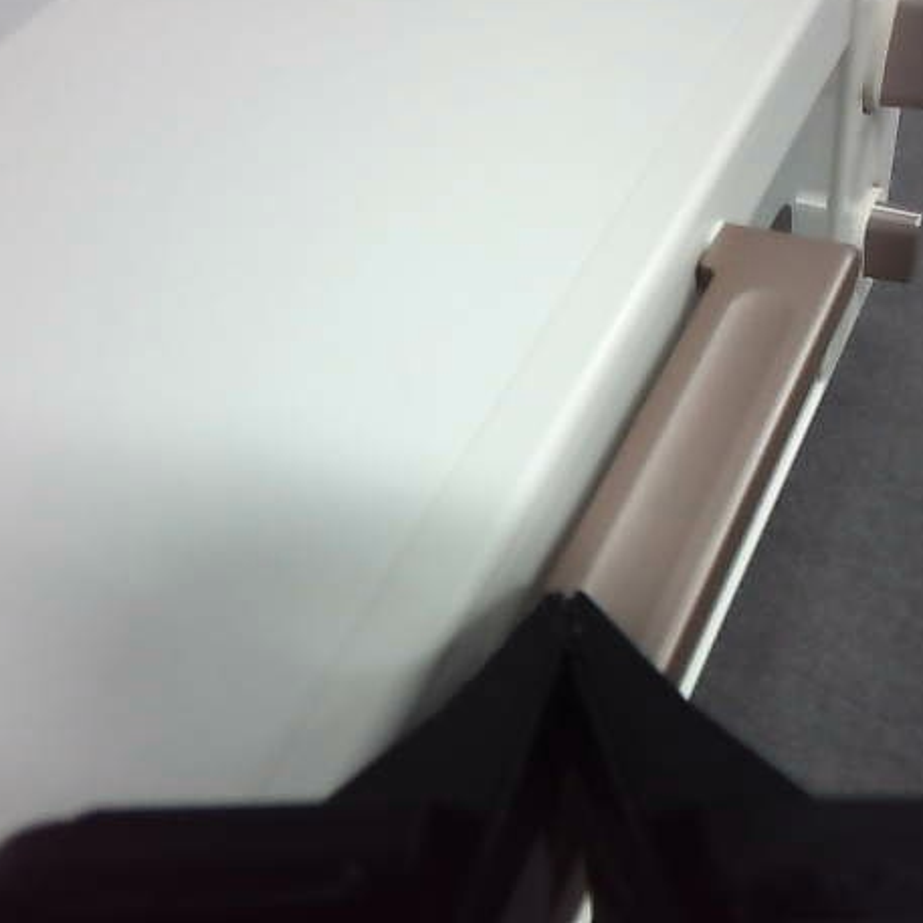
[INFO] the handle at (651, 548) lateral side relative to the gripper: Right
[INFO] fingers to the handle forward along the tool axis: 1.9 cm
